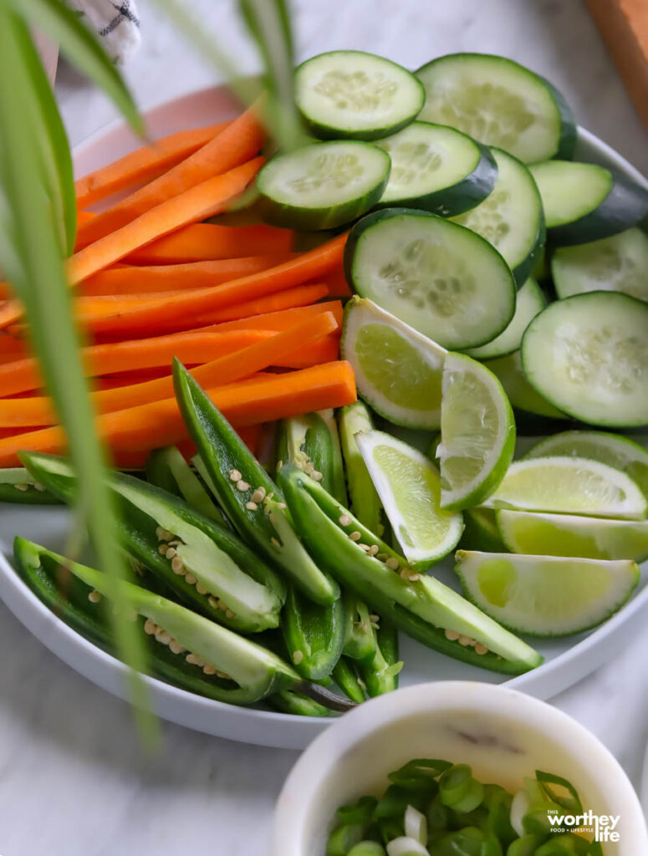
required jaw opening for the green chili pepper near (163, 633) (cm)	1.8
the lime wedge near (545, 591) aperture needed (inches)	0.8
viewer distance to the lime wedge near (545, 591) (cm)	34.6
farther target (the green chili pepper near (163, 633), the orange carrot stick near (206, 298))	orange carrot stick
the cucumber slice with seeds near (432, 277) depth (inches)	15.0
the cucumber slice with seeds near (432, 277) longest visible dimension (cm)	5.4
